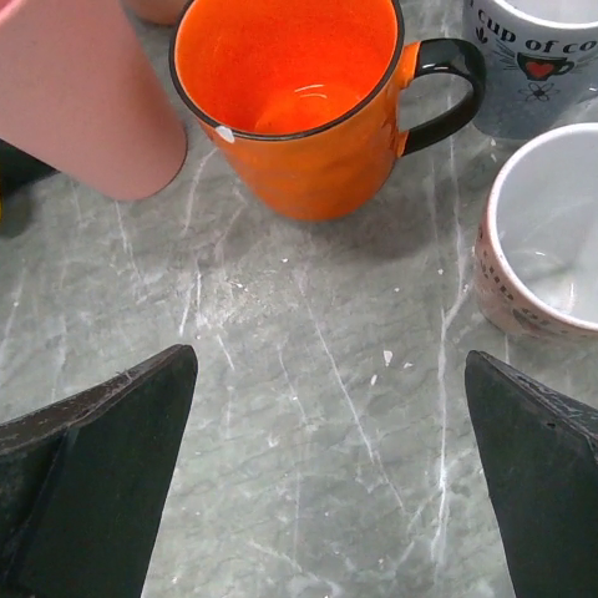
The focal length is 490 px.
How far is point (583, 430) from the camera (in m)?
0.094
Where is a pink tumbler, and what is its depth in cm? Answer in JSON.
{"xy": [54, 75], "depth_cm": 17.1}
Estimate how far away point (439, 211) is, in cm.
24.8
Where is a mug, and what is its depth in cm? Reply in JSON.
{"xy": [292, 84], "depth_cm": 24.8}
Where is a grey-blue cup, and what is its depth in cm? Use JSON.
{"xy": [547, 65], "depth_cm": 18.4}
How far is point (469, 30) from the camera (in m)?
0.198
